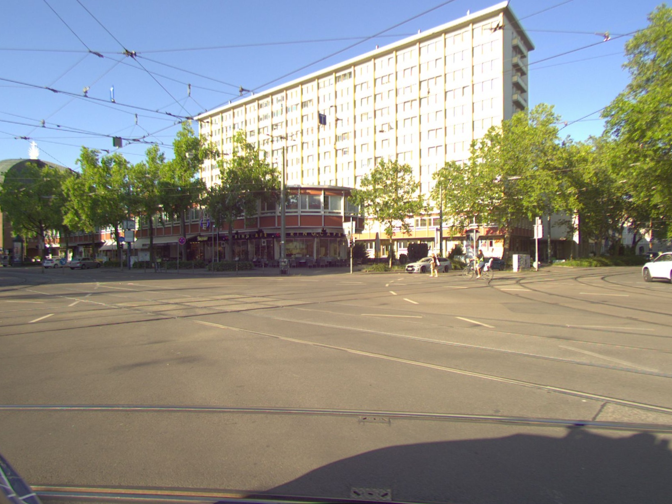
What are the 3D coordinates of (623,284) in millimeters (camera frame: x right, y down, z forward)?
(7407, 821, 11003)

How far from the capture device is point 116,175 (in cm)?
5398

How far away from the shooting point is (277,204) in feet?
136

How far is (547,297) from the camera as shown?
27.3ft

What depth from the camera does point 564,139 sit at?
42.8 meters

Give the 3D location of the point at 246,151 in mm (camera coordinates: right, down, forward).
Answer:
(-8883, -9653, 41261)

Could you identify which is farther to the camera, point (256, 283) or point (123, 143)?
point (123, 143)

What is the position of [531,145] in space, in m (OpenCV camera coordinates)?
(19.99, -10.59, 43.45)

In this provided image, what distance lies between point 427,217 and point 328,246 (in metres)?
29.9

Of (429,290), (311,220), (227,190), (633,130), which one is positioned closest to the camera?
(429,290)

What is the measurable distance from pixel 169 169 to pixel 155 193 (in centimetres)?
511

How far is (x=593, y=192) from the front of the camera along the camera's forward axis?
179 ft

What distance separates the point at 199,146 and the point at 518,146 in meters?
33.5

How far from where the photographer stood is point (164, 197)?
48.4 metres

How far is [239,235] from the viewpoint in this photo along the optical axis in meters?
57.6

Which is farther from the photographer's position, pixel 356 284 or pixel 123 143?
pixel 123 143

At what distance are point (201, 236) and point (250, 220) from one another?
1134 cm

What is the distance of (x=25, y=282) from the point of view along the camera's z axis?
33.8ft

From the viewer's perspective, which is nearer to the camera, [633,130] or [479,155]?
[633,130]

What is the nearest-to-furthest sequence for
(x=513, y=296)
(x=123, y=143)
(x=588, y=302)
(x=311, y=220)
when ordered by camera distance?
(x=588, y=302) < (x=513, y=296) < (x=311, y=220) < (x=123, y=143)

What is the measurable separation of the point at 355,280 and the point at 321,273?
3.07 metres

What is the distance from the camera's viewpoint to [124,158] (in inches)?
1857

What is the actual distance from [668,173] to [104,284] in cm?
4676
